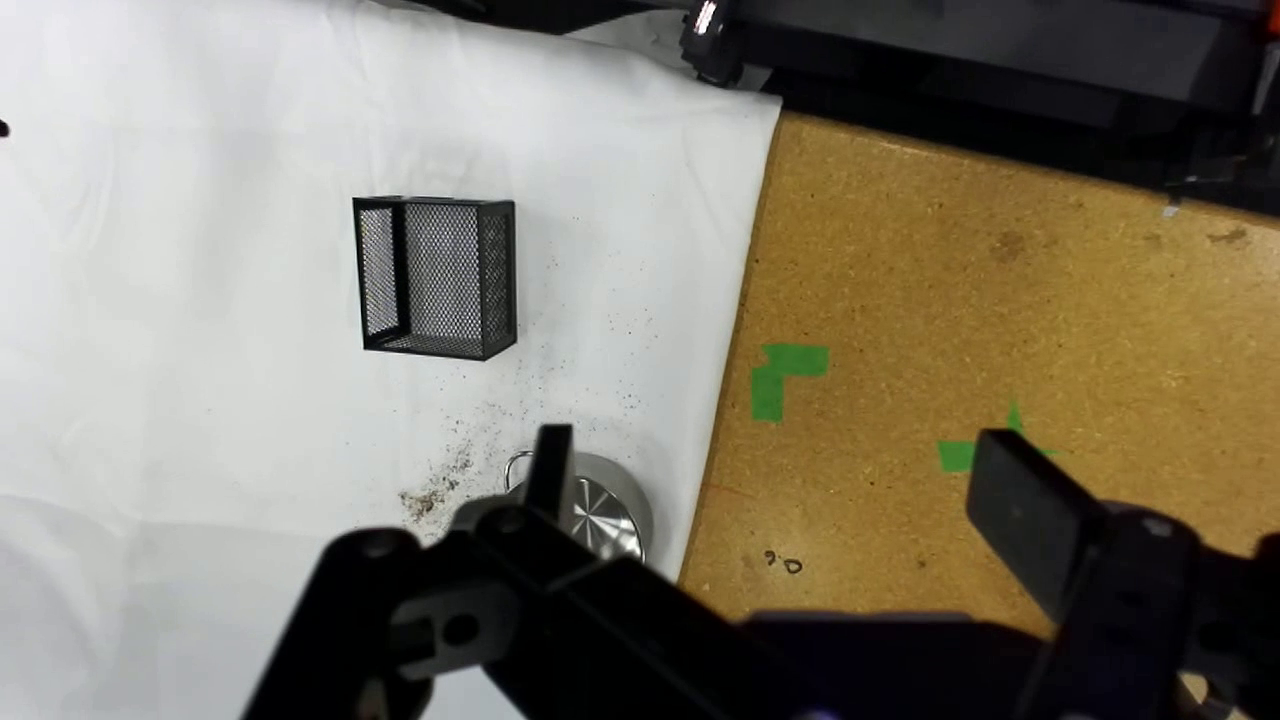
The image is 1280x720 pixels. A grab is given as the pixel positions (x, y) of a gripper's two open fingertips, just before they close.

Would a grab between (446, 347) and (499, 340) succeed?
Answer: No

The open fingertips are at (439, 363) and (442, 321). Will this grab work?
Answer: Yes

